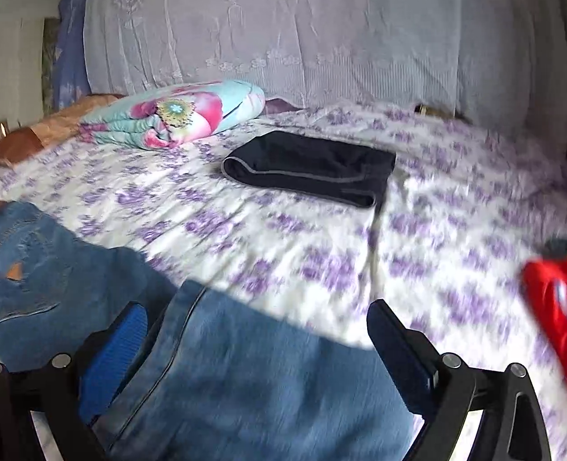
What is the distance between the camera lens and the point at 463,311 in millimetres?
230

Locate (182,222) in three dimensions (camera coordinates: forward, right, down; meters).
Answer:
(0.341, -0.131, -0.011)

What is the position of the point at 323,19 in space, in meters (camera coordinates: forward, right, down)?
(0.639, 0.137, -0.627)

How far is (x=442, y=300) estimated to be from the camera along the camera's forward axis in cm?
24.5

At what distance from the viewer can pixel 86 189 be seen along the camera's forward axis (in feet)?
1.22

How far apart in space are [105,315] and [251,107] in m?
0.74

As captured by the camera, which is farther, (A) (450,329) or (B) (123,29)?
(B) (123,29)

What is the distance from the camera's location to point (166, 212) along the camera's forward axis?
0.36 meters

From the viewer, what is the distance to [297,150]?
47.6 cm

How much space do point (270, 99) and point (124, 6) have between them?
0.78 meters

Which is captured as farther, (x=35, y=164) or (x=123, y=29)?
(x=123, y=29)

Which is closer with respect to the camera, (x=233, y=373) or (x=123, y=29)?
(x=233, y=373)

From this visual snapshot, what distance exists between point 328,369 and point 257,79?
894 millimetres

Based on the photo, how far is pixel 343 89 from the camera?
72.7cm

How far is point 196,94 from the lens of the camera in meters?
0.62

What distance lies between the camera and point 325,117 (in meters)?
0.72

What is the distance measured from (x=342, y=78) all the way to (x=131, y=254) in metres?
0.75

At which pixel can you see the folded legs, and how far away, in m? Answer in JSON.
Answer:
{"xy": [256, 404], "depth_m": 0.130}
